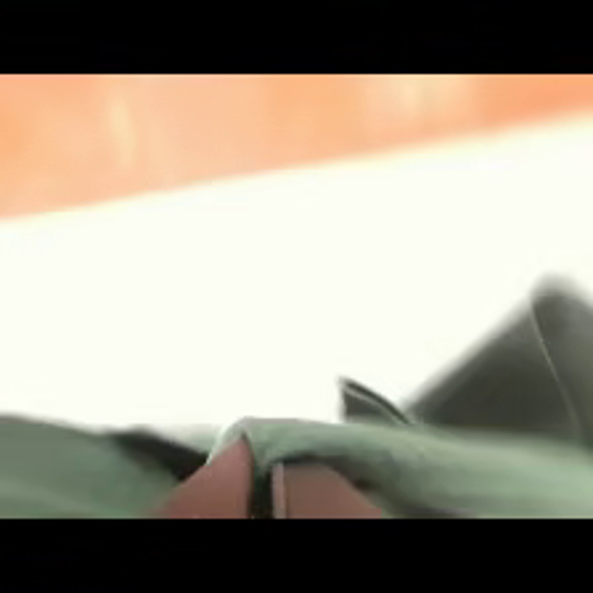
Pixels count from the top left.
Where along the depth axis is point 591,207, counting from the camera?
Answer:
Point 591,207 sits about 45.3cm away.
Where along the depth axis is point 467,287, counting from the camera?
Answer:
Point 467,287 sits about 48.3cm away.
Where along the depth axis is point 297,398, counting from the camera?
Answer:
Point 297,398 sits about 52.2cm away.
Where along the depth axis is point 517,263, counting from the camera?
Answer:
Point 517,263 sits about 46.8cm away.
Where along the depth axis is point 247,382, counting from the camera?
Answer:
Point 247,382 sits about 55.9cm away.
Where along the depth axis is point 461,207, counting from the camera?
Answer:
Point 461,207 sits about 50.3cm away.
